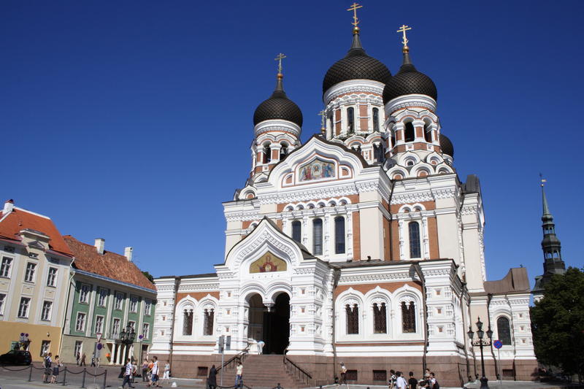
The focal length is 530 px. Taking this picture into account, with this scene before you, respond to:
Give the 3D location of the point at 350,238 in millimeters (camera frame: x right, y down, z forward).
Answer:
(3046, 2299, 27672)

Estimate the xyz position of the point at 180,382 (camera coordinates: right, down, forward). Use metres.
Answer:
(-4.76, 8.05, 22.53)

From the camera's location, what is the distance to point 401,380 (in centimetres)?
1634

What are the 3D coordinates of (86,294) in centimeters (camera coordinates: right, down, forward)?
(-1358, 661, 3484)

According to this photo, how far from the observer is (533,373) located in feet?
91.0

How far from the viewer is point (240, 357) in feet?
73.0

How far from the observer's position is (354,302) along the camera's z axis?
2336cm

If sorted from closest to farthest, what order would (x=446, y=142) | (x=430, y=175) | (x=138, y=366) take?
1. (x=430, y=175)
2. (x=138, y=366)
3. (x=446, y=142)

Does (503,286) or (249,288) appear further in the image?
(503,286)

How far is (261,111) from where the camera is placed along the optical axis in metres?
38.8

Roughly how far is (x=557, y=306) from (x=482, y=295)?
5244 millimetres

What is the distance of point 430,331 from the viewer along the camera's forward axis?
21359 mm

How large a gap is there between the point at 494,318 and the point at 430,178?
8.48m

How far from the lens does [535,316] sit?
31.6 meters

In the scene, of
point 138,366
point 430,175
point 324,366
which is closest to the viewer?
point 324,366

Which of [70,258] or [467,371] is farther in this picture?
[70,258]

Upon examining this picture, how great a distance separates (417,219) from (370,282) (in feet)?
23.3

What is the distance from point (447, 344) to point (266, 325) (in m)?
8.74

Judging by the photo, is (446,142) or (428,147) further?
(446,142)

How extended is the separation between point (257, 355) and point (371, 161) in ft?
56.0

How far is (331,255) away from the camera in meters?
27.9

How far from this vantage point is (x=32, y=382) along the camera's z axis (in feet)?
60.6

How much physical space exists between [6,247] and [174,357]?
39.3 ft
